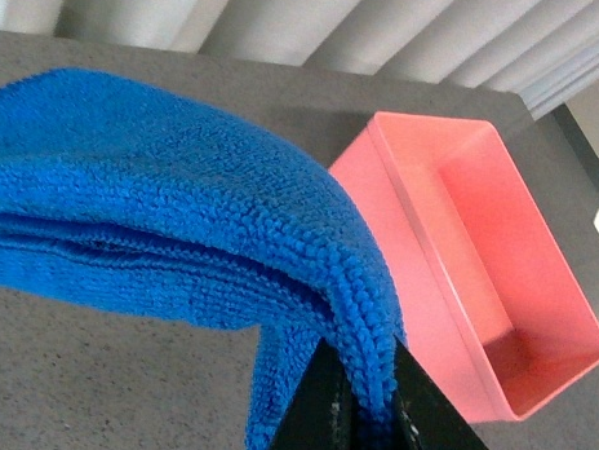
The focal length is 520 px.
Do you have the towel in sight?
Yes
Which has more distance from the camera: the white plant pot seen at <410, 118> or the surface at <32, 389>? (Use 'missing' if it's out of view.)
missing
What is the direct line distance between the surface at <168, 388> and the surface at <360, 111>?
18.8 inches
